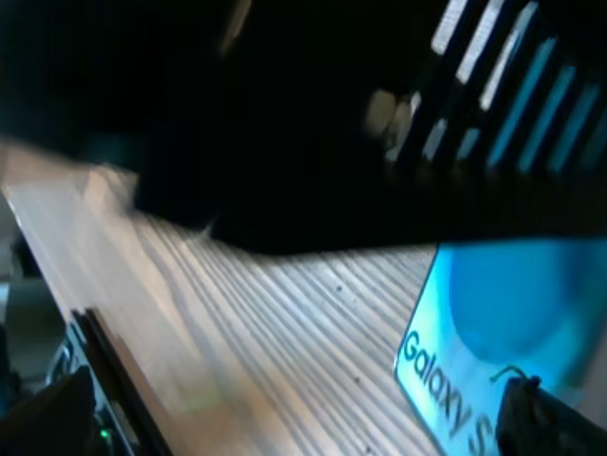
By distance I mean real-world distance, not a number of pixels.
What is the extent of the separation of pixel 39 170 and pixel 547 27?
663 millimetres

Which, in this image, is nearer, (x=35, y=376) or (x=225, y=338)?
(x=225, y=338)

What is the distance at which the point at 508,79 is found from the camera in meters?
0.069

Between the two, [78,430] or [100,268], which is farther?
[100,268]

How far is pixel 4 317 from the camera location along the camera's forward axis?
2104mm

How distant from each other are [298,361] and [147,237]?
187 millimetres

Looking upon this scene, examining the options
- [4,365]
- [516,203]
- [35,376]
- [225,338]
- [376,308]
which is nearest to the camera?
[516,203]

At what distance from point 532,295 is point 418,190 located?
0.071 meters

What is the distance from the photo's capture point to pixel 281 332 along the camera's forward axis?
293 mm

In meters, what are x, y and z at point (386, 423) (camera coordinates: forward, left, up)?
(0.239, -0.036, -0.085)

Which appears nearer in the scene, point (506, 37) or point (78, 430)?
point (506, 37)

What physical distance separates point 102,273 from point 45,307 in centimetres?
188.4

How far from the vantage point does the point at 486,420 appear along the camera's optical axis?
132mm

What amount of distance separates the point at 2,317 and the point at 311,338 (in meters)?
2.198

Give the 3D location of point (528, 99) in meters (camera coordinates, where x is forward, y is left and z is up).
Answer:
(0.071, -0.030, 0.017)

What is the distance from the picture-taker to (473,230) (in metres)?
0.069

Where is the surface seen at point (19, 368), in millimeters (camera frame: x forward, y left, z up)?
(2195, 1156, -570)

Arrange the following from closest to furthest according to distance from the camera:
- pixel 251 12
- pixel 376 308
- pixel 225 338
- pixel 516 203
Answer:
pixel 251 12, pixel 516 203, pixel 376 308, pixel 225 338

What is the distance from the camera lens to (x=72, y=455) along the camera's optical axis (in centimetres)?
8.7

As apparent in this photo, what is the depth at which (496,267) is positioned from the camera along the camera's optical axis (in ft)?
0.439

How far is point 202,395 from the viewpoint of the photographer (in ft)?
1.173

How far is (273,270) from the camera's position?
29.7cm

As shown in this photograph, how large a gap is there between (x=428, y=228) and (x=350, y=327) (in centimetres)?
19.3
